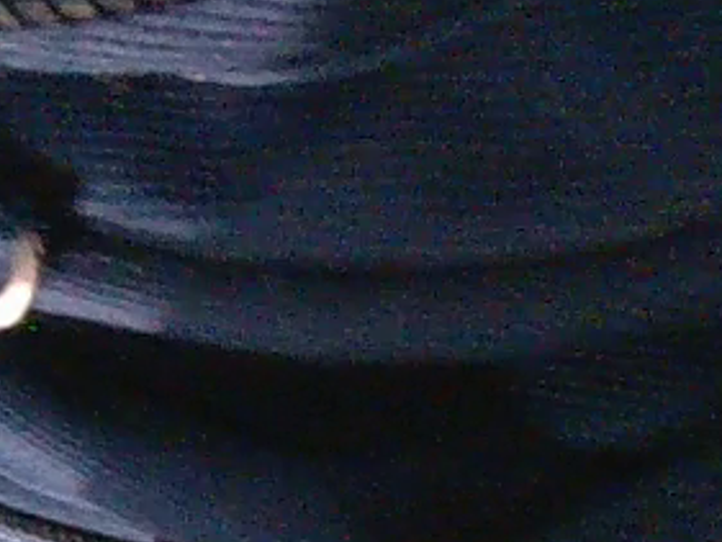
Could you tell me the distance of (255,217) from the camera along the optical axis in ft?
0.248

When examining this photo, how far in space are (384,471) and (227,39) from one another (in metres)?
0.036

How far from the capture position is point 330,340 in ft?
0.255

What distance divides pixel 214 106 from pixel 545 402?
1.37 inches

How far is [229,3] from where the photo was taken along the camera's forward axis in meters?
0.069

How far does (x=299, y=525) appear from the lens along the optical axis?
0.261 ft

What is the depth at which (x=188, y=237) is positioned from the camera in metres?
0.077

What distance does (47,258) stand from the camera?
0.079 m

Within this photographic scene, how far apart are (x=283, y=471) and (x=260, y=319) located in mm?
13

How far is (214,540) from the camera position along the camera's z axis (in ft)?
0.269

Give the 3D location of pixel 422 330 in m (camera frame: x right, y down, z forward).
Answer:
(0.005, 0.005, 0.077)

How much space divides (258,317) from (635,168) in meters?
0.029

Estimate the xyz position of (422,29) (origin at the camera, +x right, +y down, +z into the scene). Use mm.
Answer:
(4, -16, 70)

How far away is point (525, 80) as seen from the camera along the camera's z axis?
72 mm

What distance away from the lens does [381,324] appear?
77 mm

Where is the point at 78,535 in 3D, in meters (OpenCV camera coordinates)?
(-0.028, 0.026, 0.096)

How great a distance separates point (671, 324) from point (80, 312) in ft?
0.151
